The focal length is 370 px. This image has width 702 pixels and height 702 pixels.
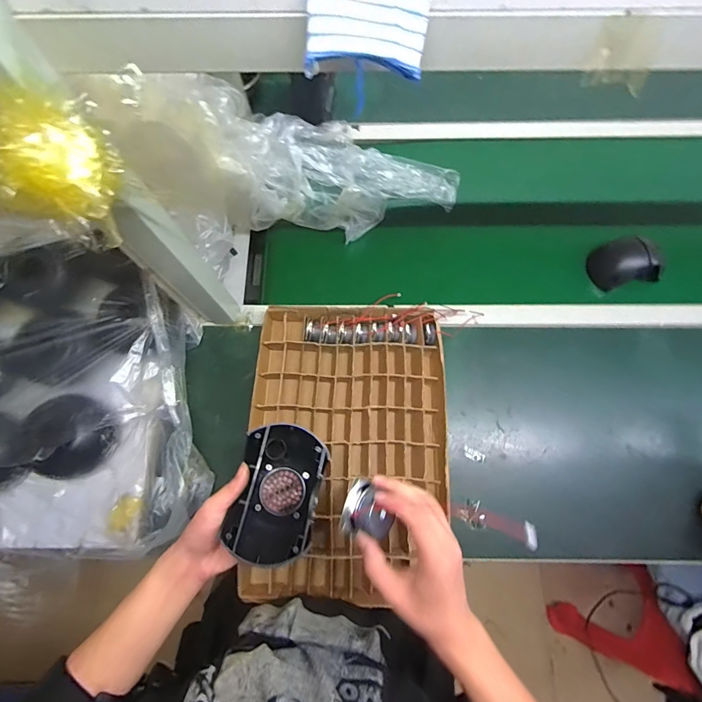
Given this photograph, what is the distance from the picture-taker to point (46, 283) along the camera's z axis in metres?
0.616

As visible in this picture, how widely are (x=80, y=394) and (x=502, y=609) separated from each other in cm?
136.5

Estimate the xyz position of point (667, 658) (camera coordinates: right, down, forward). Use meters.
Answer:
(0.716, 0.697, 0.839)

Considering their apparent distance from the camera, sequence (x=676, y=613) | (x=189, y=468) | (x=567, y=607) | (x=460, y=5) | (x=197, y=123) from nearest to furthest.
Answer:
(x=460, y=5)
(x=189, y=468)
(x=197, y=123)
(x=676, y=613)
(x=567, y=607)

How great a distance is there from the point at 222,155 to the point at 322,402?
0.534m

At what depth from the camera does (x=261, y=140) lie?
0.730 meters

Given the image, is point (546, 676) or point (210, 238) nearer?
point (210, 238)

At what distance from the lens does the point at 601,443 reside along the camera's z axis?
2.211 ft

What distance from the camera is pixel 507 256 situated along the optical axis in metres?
0.850

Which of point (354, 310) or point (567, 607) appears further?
point (567, 607)

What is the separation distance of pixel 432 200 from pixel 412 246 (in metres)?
0.131

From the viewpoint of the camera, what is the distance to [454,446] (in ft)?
2.110

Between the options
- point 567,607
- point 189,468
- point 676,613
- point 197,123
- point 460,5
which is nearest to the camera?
point 460,5

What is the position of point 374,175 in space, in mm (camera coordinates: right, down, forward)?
(50, -366, 772)

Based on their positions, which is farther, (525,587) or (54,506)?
(525,587)

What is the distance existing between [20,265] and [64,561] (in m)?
0.480

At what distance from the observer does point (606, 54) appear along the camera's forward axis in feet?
0.892

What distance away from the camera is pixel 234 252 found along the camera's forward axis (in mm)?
811

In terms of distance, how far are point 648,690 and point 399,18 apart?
1393 millimetres

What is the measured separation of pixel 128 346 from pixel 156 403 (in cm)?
10.6

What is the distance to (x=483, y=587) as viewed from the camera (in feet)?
4.062

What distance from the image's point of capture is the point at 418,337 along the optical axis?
2.131 ft

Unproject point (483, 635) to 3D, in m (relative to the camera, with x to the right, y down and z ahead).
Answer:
(0.116, 0.249, 0.325)
